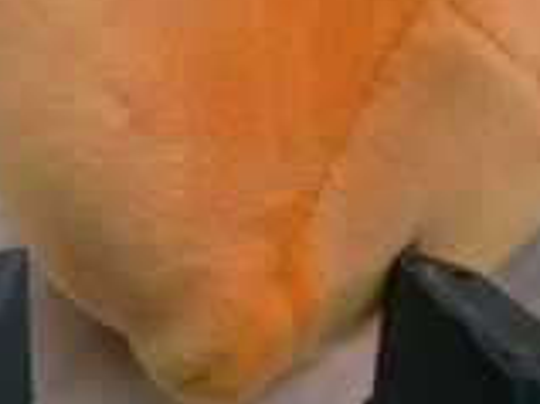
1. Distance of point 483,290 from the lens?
Looks like 9.1 cm.
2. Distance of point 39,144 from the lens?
Looks like 10.4 cm.
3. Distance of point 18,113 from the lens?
Looks like 10.5 cm.
